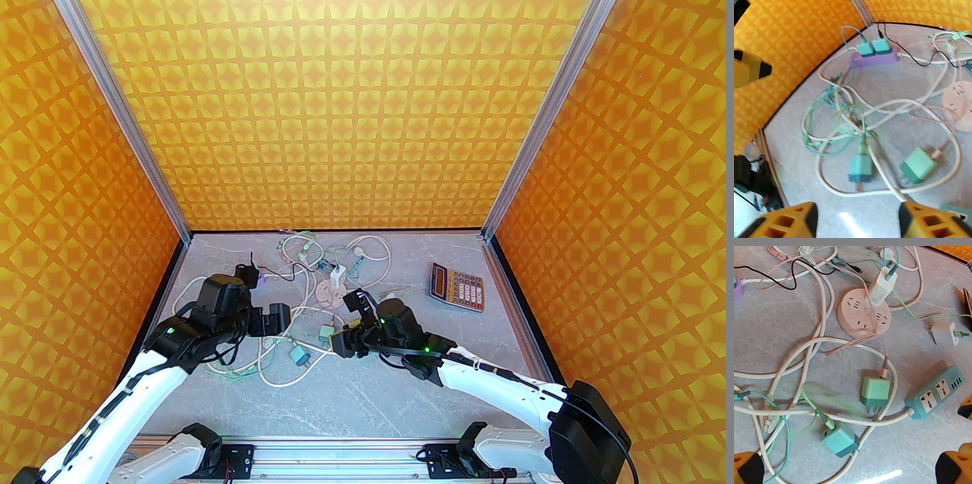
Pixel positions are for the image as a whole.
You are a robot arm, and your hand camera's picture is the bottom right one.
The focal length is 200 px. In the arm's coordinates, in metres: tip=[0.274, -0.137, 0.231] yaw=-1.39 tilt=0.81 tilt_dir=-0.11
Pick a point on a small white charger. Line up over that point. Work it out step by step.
Small white charger: pixel (943, 334)
Going straight down, the gripper lands at: (792, 432)
Error right in the image ≈ 0.299 m
Error up in the image ≈ 0.191 m
Image right, in the arm's axes = (cos(yaw), sin(yaw)) = (cos(-1.39), sin(-1.39)) = (0.180, -0.984)
Image up, in the arm's axes = (-sin(yaw), cos(yaw)) = (0.984, 0.180)
Move = error right · image right + error up · image up = 0.299 · (0.180, -0.984) + 0.191 · (0.984, 0.180) = (0.242, -0.260) m
Target = tip + move = (0.274, -0.137) + (0.242, -0.260) = (0.516, -0.397) m
Length of the move = √(0.242² + (-0.260)²) = 0.355 m
Already lined up (within 0.02 m)? 0.355 ≥ 0.02, so no
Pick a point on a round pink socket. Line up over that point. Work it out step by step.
Round pink socket: pixel (862, 315)
Going straight down, the gripper lands at: (792, 432)
Error right in the image ≈ 0.109 m
Error up in the image ≈ 0.201 m
Image right, in the arm's axes = (cos(yaw), sin(yaw)) = (cos(-1.39), sin(-1.39)) = (0.180, -0.984)
Image up, in the arm's axes = (-sin(yaw), cos(yaw)) = (0.984, 0.180)
Move = error right · image right + error up · image up = 0.109 · (0.180, -0.984) + 0.201 · (0.984, 0.180) = (0.217, -0.071) m
Target = tip + move = (0.274, -0.137) + (0.217, -0.071) = (0.491, -0.208) m
Length of the move = √(0.217² + (-0.071)²) = 0.228 m
Already lined up (within 0.02 m)? 0.228 ≥ 0.02, so no
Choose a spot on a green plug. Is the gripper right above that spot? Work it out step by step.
Green plug: pixel (875, 391)
Going straight down, the gripper lands at: (792, 432)
Error right in the image ≈ 0.123 m
Error up in the image ≈ 0.066 m
Image right, in the arm's axes = (cos(yaw), sin(yaw)) = (cos(-1.39), sin(-1.39)) = (0.180, -0.984)
Image up, in the arm's axes = (-sin(yaw), cos(yaw)) = (0.984, 0.180)
Move = error right · image right + error up · image up = 0.123 · (0.180, -0.984) + 0.066 · (0.984, 0.180) = (0.087, -0.109) m
Target = tip + move = (0.274, -0.137) + (0.087, -0.109) = (0.361, -0.246) m
Length of the move = √(0.087² + (-0.109)²) = 0.139 m
Lined up (within 0.02 m)? 0.139 ≥ 0.02, so no
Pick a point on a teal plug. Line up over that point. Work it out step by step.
Teal plug: pixel (839, 440)
Going straight down, the gripper lands at: (792, 432)
Error right in the image ≈ 0.065 m
Error up in the image ≈ -0.009 m
Image right, in the arm's axes = (cos(yaw), sin(yaw)) = (cos(-1.39), sin(-1.39)) = (0.180, -0.984)
Image up, in the arm's axes = (-sin(yaw), cos(yaw)) = (0.984, 0.180)
Move = error right · image right + error up · image up = 0.065 · (0.180, -0.984) + (-0.009) · (0.984, 0.180) = (0.003, -0.066) m
Target = tip + move = (0.274, -0.137) + (0.003, -0.066) = (0.277, -0.203) m
Length of the move = √(0.003² + (-0.066)²) = 0.066 m
Already lined up (within 0.02 m)? 0.066 ≥ 0.02, so no
